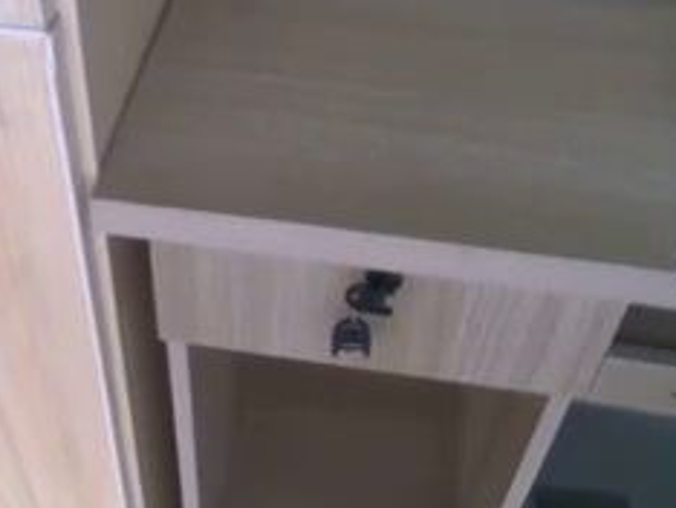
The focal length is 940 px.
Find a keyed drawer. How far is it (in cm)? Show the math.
Location: (247, 304)
Edges: (157, 292), (604, 351)
Span in the image = √((604 − 157)² + (351 − 292)²) = 451 px
Actual span ≈ 27.9 cm
Distance = focal length × actual span ÷ span in the image = 940 × 27.9 ÷ 451 = 58.2 cm
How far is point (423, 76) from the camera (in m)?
0.608
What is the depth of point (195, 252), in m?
0.564
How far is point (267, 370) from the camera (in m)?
1.130
